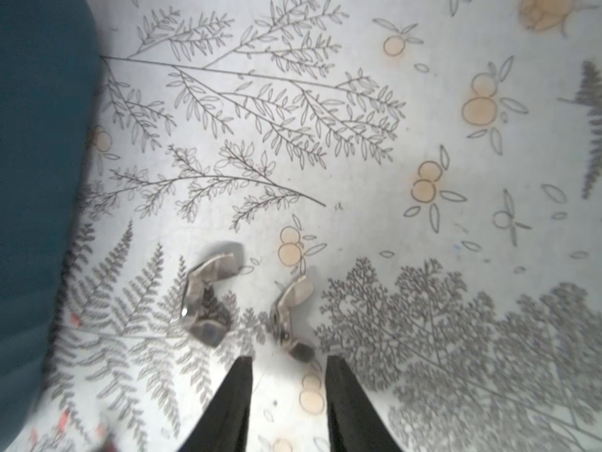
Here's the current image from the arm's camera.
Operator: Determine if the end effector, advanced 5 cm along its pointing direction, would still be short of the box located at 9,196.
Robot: No
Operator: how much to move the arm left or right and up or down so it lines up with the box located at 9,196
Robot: Left: 9.6 cm and up: 5.8 cm
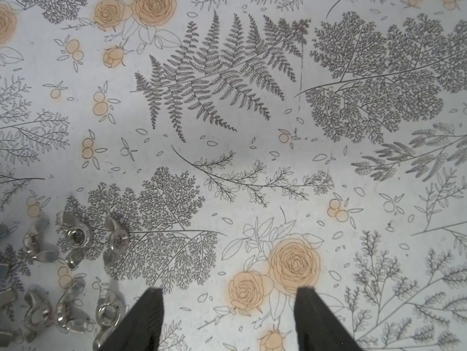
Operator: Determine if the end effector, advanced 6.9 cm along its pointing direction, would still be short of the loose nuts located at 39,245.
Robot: Yes
